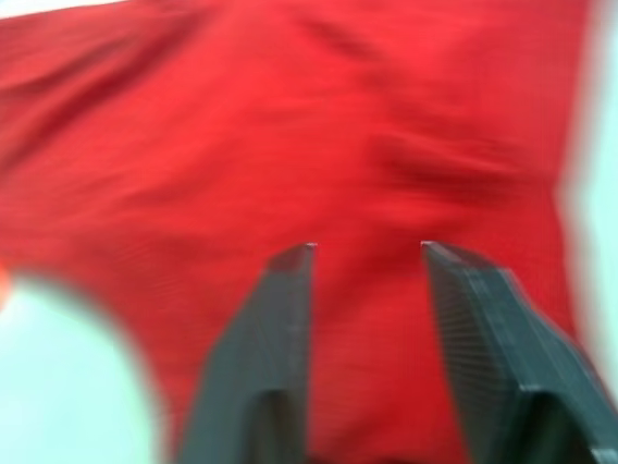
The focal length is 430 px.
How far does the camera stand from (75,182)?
0.673 feet

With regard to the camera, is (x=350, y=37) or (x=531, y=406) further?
(x=350, y=37)

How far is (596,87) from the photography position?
0.215m

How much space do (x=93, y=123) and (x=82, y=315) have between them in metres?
0.116

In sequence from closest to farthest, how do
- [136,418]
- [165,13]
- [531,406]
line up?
[531,406] < [136,418] < [165,13]

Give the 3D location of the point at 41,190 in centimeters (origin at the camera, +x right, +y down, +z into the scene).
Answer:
(-12.6, -2.0, 20.4)

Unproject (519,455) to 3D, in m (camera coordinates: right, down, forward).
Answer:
(0.031, 0.033, 0.063)

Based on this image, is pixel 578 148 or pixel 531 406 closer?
pixel 531 406

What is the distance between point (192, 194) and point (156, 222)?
0.062 feet

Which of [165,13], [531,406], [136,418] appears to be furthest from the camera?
[165,13]

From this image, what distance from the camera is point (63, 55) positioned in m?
0.254

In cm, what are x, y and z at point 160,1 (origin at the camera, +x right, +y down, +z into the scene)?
(-10.0, -15.5, 28.5)

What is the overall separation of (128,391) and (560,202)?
177mm

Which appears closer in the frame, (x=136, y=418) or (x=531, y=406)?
(x=531, y=406)

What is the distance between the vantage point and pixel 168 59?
0.259m

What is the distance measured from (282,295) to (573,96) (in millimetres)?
209

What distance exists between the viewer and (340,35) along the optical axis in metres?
0.247

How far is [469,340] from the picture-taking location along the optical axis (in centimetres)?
7.0

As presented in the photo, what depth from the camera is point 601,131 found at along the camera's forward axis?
7.89 inches

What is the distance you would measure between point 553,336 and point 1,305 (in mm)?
194

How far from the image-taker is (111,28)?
10.53 inches

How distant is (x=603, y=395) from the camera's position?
0.056 metres

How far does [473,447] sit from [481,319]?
0.070 feet
